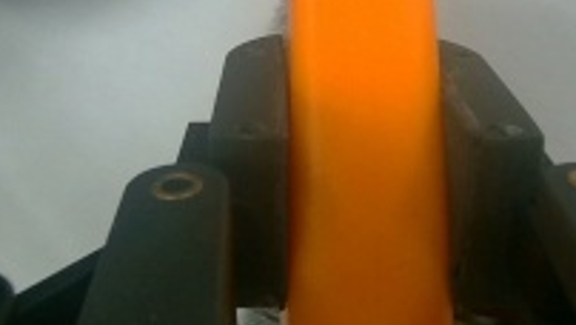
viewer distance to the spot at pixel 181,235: 6.6 centimeters
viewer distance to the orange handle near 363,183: 8.1 centimeters
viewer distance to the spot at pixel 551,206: 7.0 centimeters
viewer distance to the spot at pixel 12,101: 19.0 centimeters
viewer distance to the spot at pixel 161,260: 6.2 centimeters
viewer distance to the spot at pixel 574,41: 13.5 centimeters
